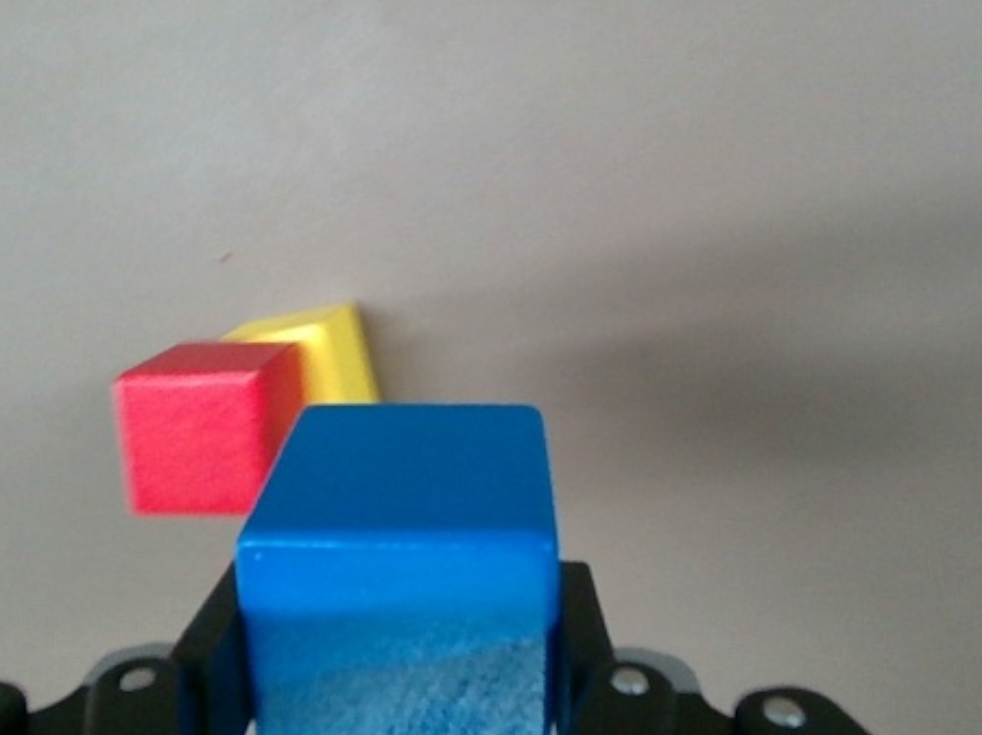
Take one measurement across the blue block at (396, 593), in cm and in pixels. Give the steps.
Physical span ≈ 5.1 cm
Endpoints: (238, 591), (556, 596)
Span in the image = sqrt((556 - 238)^2 + (596 - 591)^2) = 318 px
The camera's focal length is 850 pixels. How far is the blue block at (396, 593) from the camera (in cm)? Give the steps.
Depth = focal length * physical span / span in the image = 850 * 5.1 / 318 = 13.6 cm
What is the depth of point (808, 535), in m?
0.359
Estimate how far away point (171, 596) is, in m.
0.398
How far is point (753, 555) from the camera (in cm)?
36.3
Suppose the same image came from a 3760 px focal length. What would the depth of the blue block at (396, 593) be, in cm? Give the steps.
Depth = focal length * physical span / span in the image = 3760 * 5.1 / 318 = 60.3 cm
